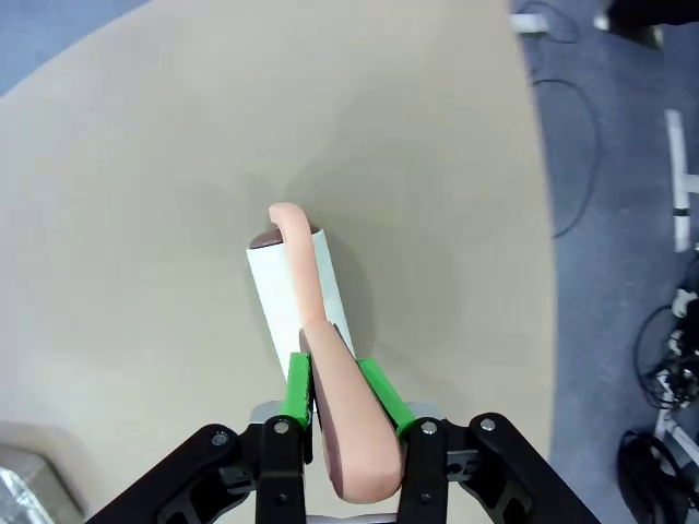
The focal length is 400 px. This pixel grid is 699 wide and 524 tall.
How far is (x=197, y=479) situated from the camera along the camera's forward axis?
8.4 cm

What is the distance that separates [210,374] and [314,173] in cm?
16.5

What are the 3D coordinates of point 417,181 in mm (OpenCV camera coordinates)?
(40, -54, 232)

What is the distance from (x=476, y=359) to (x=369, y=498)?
7.21 inches

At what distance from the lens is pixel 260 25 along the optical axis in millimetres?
212

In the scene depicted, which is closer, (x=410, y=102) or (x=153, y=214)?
(x=410, y=102)

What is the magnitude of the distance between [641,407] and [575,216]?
2.736ft

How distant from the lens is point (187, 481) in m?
0.08

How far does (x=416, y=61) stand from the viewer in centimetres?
21.3

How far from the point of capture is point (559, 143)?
3.158 feet

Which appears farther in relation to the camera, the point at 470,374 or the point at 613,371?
the point at 613,371

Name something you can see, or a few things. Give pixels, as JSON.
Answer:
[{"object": "roller", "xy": [293, 287]}]

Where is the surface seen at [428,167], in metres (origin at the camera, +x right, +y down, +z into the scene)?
(0.047, -0.062, 0.230)

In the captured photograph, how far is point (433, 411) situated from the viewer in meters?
0.12

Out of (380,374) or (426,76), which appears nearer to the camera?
(380,374)

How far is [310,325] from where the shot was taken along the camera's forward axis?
163mm

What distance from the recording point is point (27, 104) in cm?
23.1

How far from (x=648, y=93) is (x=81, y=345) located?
144.8cm
